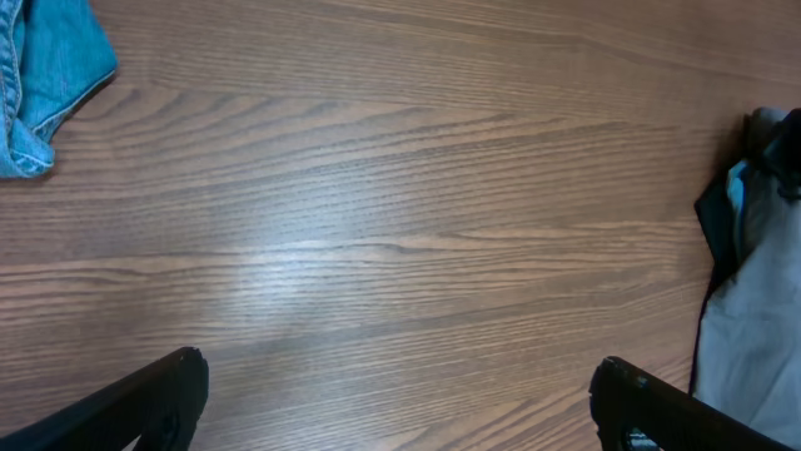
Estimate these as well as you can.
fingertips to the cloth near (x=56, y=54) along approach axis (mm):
207
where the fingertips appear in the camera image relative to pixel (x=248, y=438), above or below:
above
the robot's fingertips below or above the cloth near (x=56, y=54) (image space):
below
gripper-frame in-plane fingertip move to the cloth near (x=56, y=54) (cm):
left 22.0, up 5.8
